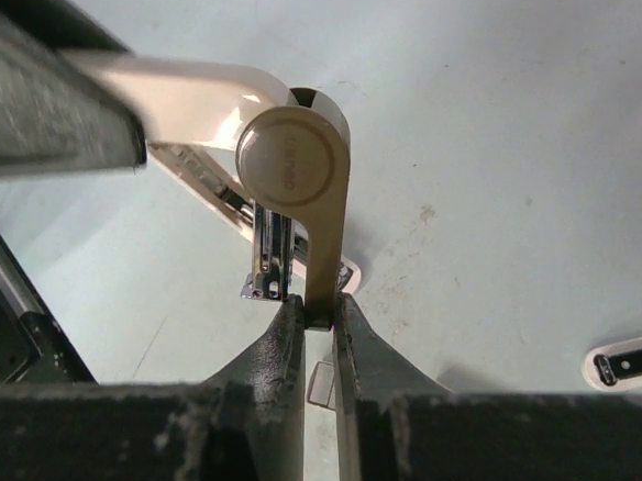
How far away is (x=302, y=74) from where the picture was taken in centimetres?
41.1

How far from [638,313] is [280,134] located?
292 mm

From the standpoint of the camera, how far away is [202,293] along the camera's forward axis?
0.36 metres

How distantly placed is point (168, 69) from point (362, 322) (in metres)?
0.07

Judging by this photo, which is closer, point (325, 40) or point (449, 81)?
point (449, 81)

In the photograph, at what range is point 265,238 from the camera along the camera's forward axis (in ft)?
0.40

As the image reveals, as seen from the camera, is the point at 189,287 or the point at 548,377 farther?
the point at 189,287

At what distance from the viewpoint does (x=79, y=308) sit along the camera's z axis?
15.00 inches

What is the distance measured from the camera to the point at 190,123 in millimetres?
109

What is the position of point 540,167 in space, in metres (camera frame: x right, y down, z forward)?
(0.158, -0.053, 0.341)

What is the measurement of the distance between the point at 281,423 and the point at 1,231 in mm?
457

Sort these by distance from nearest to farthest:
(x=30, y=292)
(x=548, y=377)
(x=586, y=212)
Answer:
(x=548, y=377)
(x=586, y=212)
(x=30, y=292)

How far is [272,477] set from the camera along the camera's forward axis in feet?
0.19

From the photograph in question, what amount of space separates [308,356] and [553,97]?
0.27 meters

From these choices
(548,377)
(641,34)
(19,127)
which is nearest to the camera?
(19,127)

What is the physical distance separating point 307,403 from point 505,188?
0.679 ft

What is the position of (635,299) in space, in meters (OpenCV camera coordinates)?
(0.202, 0.038, 0.300)

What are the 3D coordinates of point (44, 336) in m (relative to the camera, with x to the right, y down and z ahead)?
(-0.222, 0.077, 0.376)

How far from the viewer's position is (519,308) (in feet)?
1.03

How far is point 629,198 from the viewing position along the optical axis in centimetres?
32.1

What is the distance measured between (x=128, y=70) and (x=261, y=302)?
258 millimetres

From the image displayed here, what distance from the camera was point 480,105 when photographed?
36.7 centimetres

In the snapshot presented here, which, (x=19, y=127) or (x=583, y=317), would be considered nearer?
(x=19, y=127)
